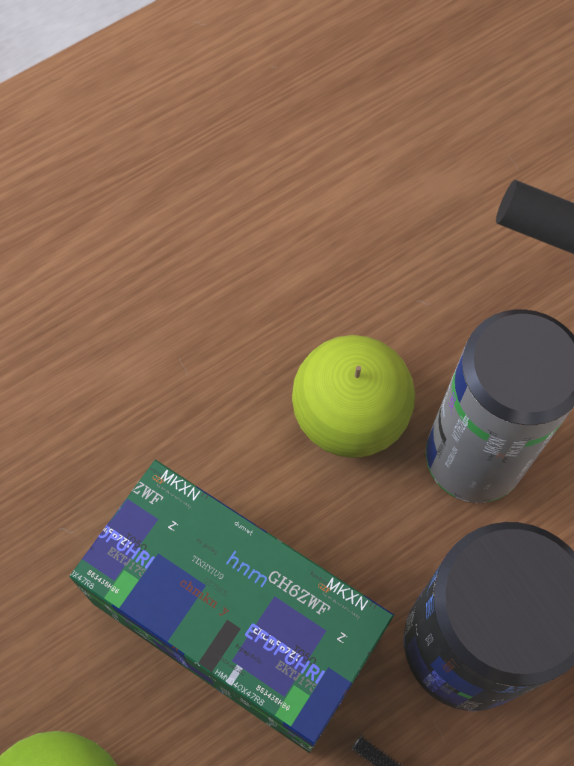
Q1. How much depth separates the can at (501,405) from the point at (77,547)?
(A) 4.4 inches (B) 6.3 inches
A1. A

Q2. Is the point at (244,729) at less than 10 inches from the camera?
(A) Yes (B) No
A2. B

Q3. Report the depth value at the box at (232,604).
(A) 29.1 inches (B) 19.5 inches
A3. B

